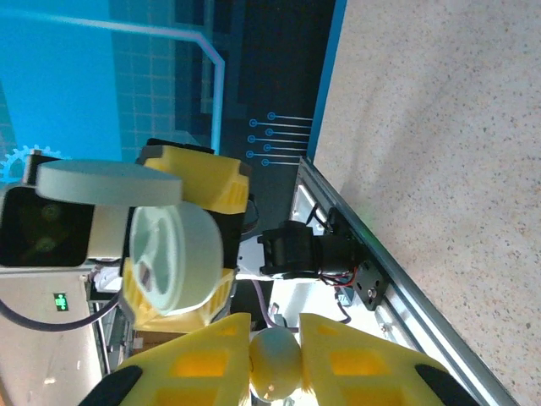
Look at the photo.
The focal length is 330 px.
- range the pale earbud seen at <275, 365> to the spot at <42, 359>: 217.0 inches
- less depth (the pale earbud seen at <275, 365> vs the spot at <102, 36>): the pale earbud seen at <275, 365>
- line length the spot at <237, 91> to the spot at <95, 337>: 231.4 inches
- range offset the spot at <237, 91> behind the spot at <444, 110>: 13.2 inches
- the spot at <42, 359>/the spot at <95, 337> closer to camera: the spot at <42, 359>
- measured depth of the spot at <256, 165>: 31.0 inches
